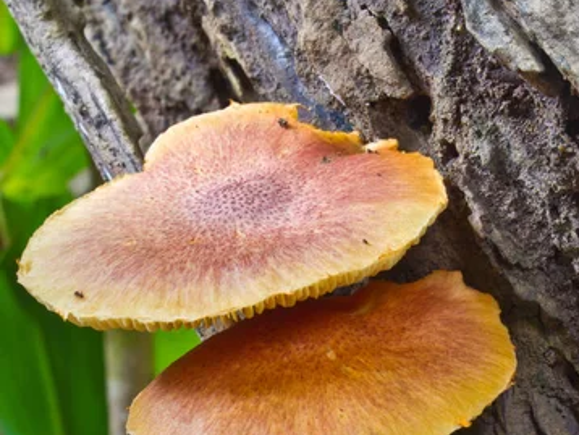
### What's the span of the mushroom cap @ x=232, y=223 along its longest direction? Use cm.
7.8 cm

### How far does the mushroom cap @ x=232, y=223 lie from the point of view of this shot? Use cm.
23.3 cm

